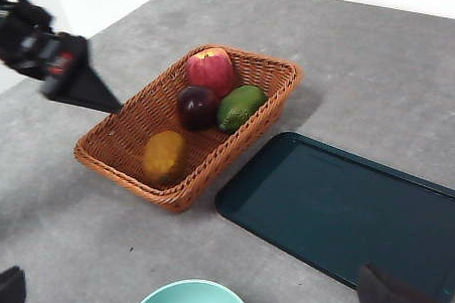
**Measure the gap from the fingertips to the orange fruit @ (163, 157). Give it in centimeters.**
Approximately 43.3 centimeters

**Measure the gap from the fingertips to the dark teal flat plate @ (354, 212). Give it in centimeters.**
Approximately 42.5 centimeters

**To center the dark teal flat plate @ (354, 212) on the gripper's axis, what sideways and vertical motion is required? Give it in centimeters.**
Right 18.2 centimeters; down 15.5 centimeters

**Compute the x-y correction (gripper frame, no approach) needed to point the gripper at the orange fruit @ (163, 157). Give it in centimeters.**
Left 3.4 centimeters; down 11.3 centimeters

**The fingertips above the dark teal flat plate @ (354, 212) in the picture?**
No

